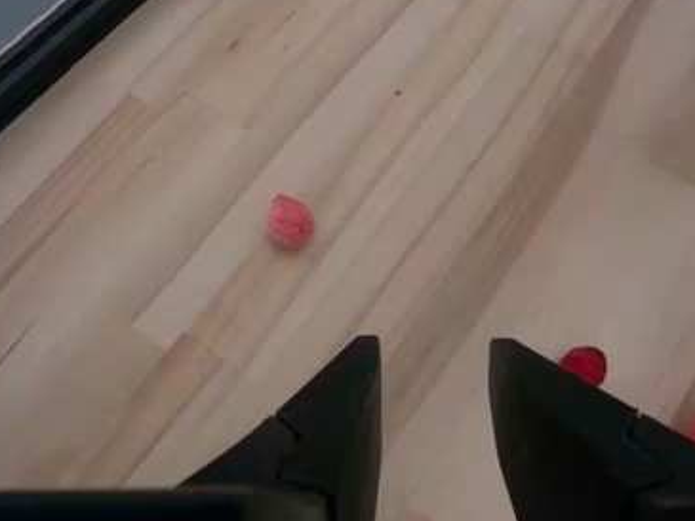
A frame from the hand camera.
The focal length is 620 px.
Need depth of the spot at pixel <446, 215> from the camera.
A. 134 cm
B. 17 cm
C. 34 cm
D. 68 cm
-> C
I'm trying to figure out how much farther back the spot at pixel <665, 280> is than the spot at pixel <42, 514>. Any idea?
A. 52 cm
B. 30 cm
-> B
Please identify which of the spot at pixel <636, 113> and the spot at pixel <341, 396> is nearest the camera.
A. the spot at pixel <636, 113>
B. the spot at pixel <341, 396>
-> B
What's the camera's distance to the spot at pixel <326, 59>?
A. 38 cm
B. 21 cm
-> A
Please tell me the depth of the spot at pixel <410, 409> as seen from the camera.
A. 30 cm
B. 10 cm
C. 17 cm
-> A
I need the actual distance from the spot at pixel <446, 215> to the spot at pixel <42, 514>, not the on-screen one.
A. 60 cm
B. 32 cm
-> B
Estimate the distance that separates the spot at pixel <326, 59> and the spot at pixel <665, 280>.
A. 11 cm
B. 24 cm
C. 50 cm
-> B
